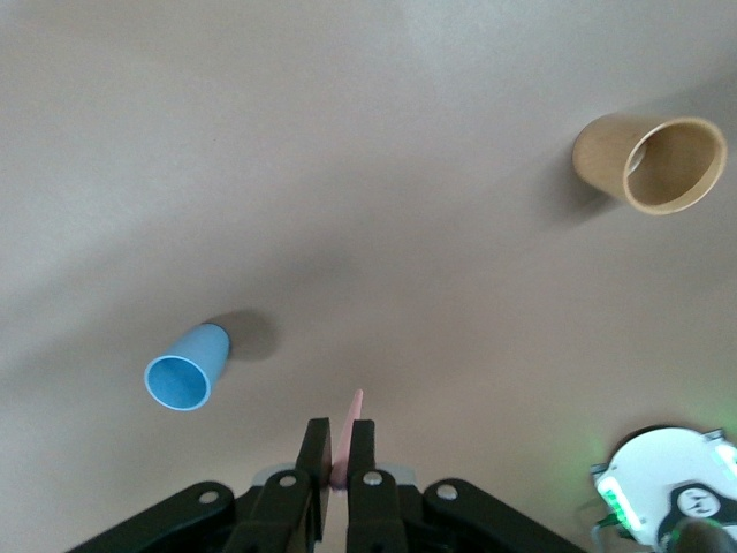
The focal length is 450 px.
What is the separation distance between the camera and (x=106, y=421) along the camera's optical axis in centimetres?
68.7

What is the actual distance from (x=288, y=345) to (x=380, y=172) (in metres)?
0.266

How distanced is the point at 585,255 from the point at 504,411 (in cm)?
25.0

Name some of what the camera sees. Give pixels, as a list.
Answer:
- chopstick (351, 421)

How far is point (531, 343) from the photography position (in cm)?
59.1

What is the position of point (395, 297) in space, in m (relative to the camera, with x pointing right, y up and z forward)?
(0.032, -0.025, 0.576)

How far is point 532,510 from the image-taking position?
27.93 inches

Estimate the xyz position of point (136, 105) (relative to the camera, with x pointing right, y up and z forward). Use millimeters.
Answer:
(-266, 196, 502)

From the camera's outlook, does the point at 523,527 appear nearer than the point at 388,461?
Yes

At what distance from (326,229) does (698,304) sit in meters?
0.475

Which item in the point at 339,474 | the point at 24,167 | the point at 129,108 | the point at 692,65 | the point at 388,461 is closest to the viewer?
the point at 339,474

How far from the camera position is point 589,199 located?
0.513 metres

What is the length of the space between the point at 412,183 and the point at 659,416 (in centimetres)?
48.3

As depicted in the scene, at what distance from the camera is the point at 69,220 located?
0.561 m

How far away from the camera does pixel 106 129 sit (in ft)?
1.687

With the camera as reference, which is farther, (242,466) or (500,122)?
(242,466)

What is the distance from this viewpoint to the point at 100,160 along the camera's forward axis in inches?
20.84

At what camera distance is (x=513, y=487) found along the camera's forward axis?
69.2 centimetres
